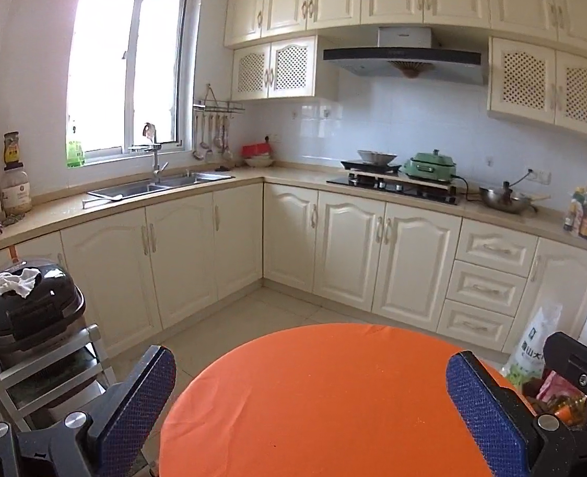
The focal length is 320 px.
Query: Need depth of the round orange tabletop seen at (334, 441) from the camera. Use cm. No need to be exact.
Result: That's 37 centimeters.
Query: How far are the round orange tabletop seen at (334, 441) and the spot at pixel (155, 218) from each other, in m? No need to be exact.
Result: The distance is about 1.46 meters.
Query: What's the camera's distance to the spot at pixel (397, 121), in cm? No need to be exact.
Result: The spot at pixel (397, 121) sits about 219 centimeters away.
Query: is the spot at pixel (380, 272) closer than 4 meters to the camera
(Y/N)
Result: Y
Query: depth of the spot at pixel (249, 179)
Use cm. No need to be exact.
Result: About 209 centimeters from the camera.
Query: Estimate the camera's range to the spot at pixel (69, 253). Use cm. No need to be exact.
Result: Around 120 centimeters.
